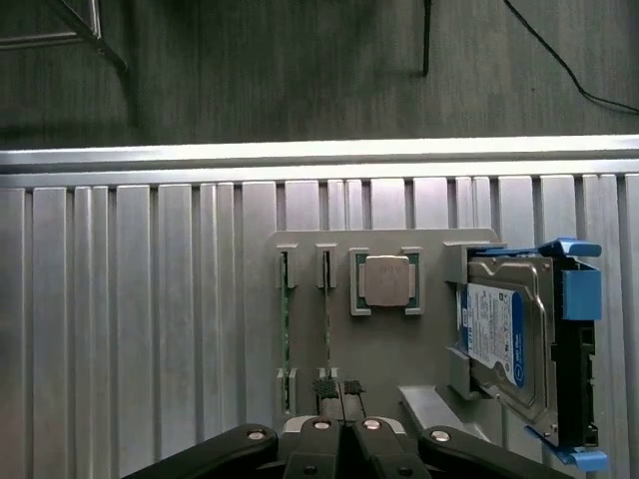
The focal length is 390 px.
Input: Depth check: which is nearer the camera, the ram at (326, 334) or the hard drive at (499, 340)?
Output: the hard drive
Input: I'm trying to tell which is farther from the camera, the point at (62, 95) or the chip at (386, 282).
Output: the point at (62, 95)
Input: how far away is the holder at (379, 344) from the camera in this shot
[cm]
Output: approx. 35.4 cm
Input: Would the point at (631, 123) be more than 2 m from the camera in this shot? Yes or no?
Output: no
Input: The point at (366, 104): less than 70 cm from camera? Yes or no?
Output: no
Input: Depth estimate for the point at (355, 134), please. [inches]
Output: approx. 47.7 in
